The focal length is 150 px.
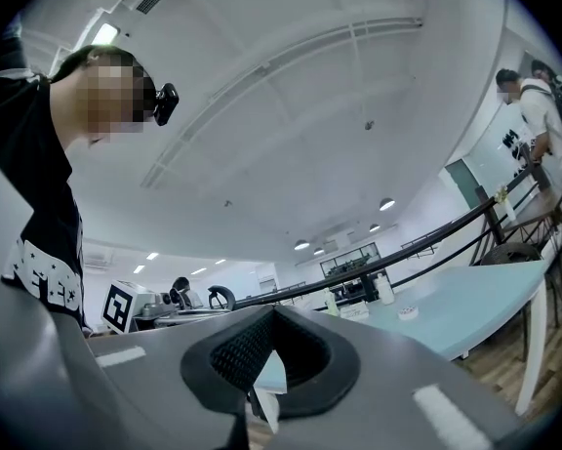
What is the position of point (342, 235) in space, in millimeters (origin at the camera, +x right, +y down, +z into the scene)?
(3049, 516, 6955)

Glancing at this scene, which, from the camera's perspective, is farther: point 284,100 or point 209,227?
point 209,227

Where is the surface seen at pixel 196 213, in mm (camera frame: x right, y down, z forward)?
(-2090, -302, 3329)

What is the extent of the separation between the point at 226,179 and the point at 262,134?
132.4 cm

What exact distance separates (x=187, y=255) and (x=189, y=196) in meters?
1.409

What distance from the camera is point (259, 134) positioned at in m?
2.572

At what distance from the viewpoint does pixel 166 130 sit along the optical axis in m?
1.659

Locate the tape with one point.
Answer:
(409, 312)

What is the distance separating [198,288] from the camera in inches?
238.31

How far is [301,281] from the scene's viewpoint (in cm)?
711.1

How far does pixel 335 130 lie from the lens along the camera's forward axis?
292.3 centimetres

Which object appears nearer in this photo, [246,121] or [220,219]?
[246,121]

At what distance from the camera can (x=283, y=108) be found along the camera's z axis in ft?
7.388

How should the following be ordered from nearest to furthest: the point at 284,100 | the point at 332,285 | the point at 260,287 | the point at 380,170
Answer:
1. the point at 332,285
2. the point at 284,100
3. the point at 380,170
4. the point at 260,287

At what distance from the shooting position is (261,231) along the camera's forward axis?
559.4 centimetres

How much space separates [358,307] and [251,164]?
3209 millimetres

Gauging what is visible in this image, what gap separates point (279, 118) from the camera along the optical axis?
7.882ft

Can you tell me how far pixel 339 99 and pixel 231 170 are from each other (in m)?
2.673
